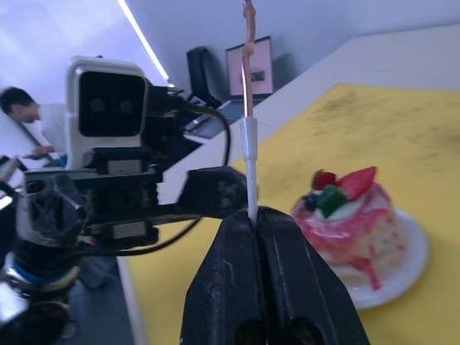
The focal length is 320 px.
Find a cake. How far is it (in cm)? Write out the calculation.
Position in the image: (350, 215)
Opposite edges: (324, 170), (379, 290)
Span in the image = √((379 − 324)² + (290 − 170)²) = 132 px
Actual span ≈ 10.3 cm
Distance from the camera = focal length × actual span / span in the image = 320 × 10.3 / 132 = 25.0 cm
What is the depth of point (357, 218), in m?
0.24
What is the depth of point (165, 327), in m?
0.35
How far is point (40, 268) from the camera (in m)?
0.30
